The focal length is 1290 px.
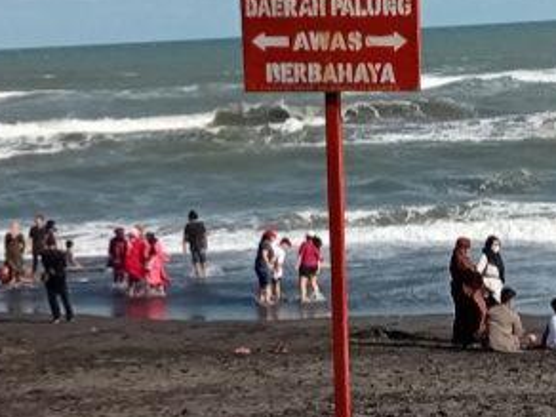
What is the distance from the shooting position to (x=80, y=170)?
1548 inches

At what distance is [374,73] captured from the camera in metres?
6.31

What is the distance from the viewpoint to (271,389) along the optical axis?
41.2 feet

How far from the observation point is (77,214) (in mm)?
31794

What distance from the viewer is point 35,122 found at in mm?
56422

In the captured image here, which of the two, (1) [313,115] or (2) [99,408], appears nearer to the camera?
(2) [99,408]

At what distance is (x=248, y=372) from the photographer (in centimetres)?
1381

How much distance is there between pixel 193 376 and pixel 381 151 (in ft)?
82.0

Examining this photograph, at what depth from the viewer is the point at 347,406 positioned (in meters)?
6.89

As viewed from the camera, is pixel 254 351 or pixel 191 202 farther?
pixel 191 202

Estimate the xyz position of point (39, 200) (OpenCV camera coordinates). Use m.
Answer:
(-6.08, -0.22, 34.01)

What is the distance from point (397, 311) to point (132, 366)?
5.44 metres

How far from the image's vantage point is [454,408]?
10599mm

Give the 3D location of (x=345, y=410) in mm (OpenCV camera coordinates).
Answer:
(359, 1056, 6828)

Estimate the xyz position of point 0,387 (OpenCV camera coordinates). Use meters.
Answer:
(-2.74, 1.77, 13.41)

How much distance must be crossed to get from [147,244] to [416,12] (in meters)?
15.9

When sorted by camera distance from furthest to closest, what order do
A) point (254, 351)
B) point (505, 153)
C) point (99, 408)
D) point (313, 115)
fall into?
point (313, 115) → point (505, 153) → point (254, 351) → point (99, 408)

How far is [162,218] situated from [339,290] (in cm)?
2366

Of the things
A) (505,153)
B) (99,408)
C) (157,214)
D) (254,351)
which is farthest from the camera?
(505,153)

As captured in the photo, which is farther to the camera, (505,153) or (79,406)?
(505,153)

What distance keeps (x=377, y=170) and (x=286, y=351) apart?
19.5m

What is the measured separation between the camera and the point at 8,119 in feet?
196

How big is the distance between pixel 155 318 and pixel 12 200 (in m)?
15.9
